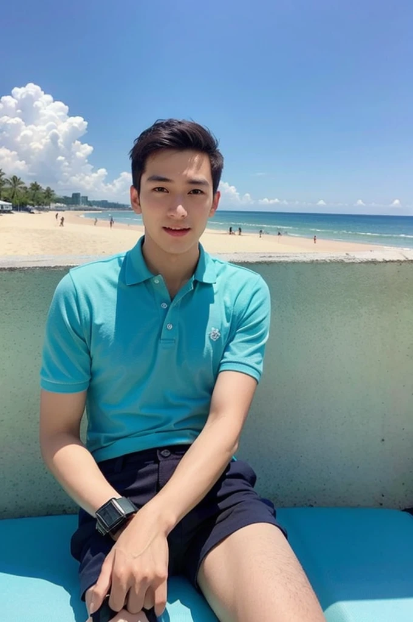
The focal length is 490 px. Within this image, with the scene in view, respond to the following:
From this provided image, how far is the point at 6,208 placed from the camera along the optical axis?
77688 mm

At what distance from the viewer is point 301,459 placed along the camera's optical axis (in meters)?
2.38

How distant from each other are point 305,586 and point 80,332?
1.02 meters

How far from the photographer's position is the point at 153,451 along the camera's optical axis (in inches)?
65.3

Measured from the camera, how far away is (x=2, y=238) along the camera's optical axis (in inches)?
1281

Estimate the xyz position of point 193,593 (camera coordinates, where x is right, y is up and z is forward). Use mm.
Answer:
(-42, -907, 1564)

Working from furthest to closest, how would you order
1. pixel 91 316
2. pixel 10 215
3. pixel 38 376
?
pixel 10 215 → pixel 38 376 → pixel 91 316

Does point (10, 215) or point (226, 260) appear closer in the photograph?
point (226, 260)

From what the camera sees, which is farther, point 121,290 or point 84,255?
point 84,255

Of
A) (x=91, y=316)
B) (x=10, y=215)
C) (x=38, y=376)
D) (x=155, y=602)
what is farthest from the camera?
(x=10, y=215)

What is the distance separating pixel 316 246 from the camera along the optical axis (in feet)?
110

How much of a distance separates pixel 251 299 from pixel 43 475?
4.12 ft

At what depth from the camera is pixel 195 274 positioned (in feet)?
5.86

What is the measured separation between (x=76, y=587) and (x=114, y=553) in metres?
0.43

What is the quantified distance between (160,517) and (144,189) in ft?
3.53

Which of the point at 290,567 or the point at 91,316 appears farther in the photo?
the point at 91,316

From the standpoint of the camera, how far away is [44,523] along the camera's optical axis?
2.10m

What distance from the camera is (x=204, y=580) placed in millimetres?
1485

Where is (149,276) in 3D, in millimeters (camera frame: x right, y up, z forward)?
(-201, 122, 1725)

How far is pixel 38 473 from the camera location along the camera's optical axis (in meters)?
2.20

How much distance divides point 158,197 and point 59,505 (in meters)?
1.48

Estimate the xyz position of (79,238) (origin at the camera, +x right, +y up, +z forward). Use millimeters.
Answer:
(-8948, 5128, 34375)

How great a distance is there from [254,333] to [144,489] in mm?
657
